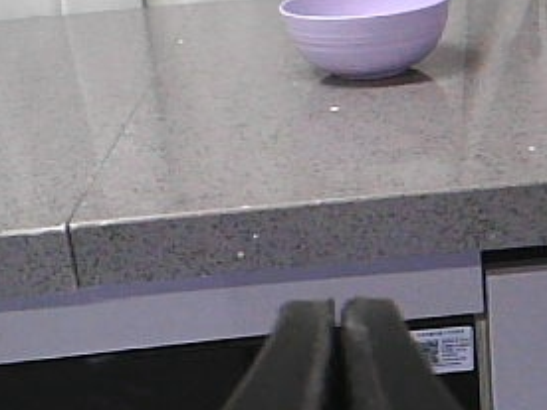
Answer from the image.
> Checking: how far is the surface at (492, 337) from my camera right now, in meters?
0.591 m
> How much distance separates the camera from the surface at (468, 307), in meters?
0.586 m
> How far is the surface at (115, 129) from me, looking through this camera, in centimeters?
71.4 cm
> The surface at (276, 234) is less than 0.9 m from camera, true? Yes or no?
Yes
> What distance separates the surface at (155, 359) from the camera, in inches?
23.8 in
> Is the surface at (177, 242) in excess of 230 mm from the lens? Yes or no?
Yes
